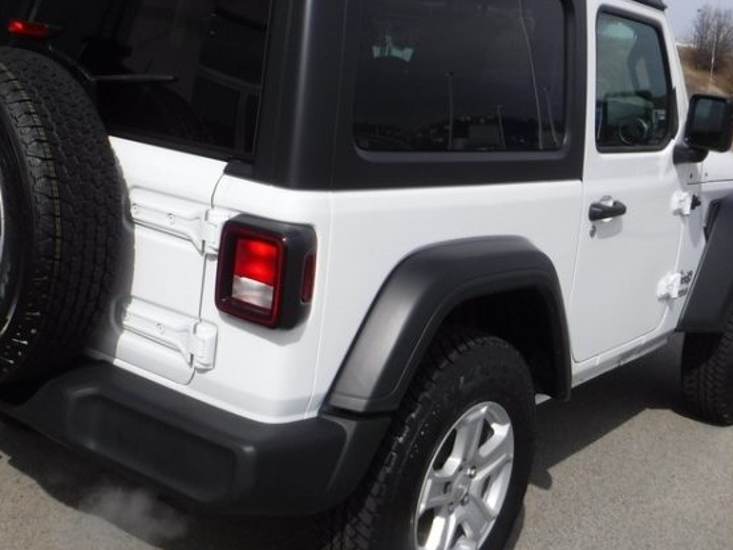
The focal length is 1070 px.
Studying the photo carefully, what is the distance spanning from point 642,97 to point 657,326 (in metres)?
0.94

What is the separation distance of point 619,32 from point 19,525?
2657 mm

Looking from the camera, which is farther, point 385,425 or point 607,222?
point 607,222

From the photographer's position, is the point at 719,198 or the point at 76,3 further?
the point at 719,198

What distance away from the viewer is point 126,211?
2.77m

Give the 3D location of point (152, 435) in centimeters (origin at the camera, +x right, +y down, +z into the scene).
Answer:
(-52, 39, 260)

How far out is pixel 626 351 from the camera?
4117mm

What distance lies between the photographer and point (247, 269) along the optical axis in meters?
2.52

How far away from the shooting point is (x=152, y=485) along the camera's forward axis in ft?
8.63

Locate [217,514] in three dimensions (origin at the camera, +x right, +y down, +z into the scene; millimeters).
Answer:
(-354, 566, 2559)

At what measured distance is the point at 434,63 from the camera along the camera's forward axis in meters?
2.94

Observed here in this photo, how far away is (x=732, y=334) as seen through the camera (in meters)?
4.81

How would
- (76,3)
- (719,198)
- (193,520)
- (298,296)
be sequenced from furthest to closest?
(719,198)
(193,520)
(76,3)
(298,296)

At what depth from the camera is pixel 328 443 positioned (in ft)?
8.53

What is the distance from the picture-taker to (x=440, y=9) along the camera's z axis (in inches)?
116

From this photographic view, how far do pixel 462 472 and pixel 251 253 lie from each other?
0.99 m

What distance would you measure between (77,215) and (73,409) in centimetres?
51

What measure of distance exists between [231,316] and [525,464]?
1179 mm

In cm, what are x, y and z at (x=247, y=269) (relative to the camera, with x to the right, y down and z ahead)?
(-28, -1, 252)

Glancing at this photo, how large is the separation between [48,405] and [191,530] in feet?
3.07

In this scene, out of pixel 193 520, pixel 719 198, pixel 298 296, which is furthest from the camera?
pixel 719 198

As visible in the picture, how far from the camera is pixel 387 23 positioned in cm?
275

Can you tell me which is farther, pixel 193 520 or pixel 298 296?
pixel 193 520
